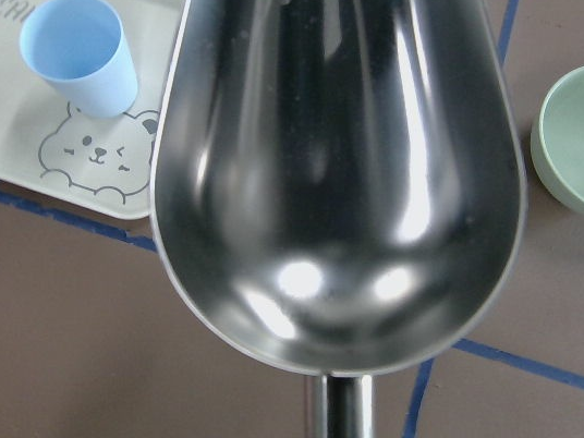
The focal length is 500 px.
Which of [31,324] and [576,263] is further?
[576,263]

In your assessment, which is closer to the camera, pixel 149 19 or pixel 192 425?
pixel 192 425

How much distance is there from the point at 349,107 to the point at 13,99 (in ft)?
1.337

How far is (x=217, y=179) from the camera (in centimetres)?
14.4

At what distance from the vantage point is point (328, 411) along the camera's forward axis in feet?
0.366

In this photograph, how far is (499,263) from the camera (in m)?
0.135

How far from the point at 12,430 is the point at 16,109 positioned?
0.266 metres

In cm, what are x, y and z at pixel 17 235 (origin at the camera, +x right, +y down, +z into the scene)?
(-22.7, 1.4, 41.8)

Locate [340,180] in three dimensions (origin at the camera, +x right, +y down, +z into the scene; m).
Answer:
(0.014, -0.011, 0.145)

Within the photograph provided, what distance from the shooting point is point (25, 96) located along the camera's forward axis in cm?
44.8

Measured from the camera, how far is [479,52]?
0.149m

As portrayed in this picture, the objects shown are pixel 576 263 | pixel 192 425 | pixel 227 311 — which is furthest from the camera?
pixel 576 263

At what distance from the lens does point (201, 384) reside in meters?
0.393

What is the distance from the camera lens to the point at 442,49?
149 mm

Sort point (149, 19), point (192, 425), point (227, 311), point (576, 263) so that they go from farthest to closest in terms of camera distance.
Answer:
point (149, 19), point (576, 263), point (192, 425), point (227, 311)

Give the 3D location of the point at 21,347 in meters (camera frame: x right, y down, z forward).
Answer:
(-0.212, 0.100, 0.396)

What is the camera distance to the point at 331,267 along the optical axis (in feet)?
0.460

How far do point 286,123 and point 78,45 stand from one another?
13.35 inches

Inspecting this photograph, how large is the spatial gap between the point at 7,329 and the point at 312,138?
1.178 ft

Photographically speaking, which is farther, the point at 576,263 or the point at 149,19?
the point at 149,19

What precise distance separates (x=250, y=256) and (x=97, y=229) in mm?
320

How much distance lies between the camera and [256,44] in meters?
0.149

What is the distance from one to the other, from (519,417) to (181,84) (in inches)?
14.88
